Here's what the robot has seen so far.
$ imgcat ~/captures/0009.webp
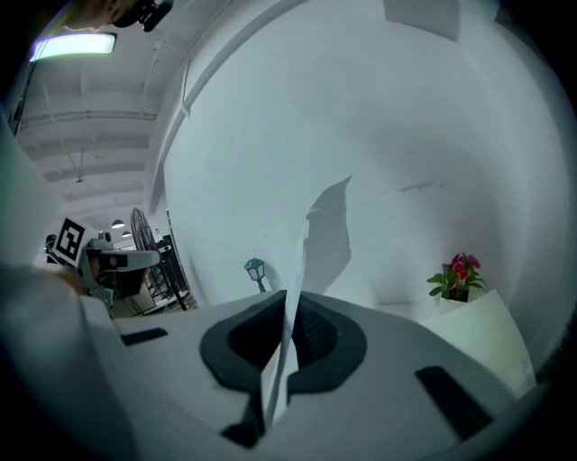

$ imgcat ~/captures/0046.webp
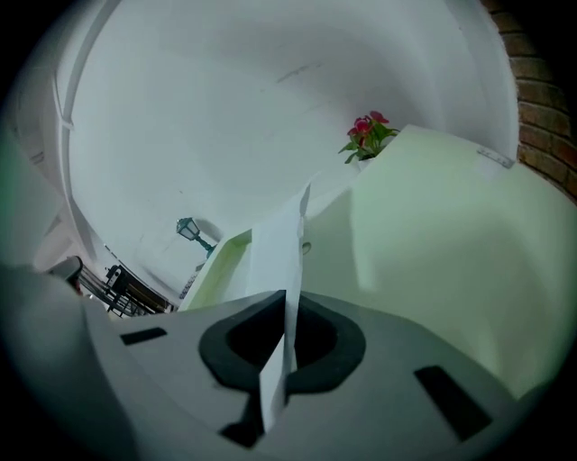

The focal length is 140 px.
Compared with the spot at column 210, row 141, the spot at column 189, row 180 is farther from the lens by 2.7 inches.
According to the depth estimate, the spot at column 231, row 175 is 14.2 inches from the camera.
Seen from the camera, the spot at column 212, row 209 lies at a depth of 17.0 inches.
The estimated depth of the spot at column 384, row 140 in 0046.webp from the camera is 8.4 inches.
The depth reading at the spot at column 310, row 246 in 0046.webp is 9.6 inches.
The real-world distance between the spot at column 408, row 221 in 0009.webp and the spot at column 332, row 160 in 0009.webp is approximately 9.6 inches.
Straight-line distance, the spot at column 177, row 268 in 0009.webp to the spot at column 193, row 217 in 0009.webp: 94.8 inches.
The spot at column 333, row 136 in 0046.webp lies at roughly 11.2 inches from the camera.
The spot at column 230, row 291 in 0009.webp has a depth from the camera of 30.8 inches.
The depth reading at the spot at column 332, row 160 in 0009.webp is 13.1 inches.
